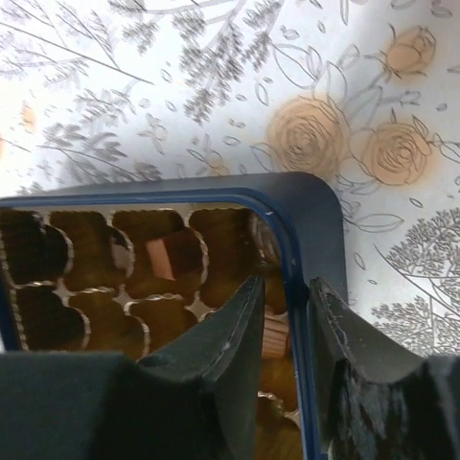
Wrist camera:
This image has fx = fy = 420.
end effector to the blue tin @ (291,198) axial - 1.0 in.
